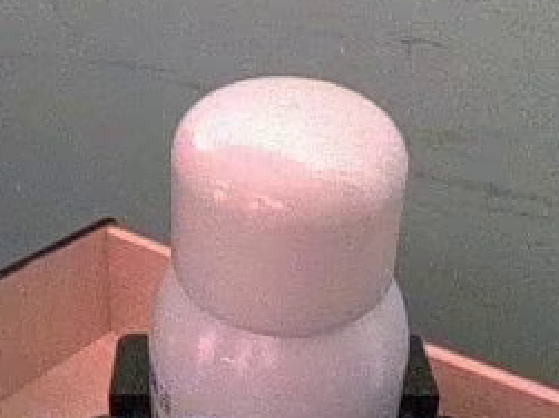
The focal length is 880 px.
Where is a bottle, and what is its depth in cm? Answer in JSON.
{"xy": [281, 314], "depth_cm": 12.0}
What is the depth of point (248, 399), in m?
0.125
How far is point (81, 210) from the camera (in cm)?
54.3
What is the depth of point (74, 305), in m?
0.385
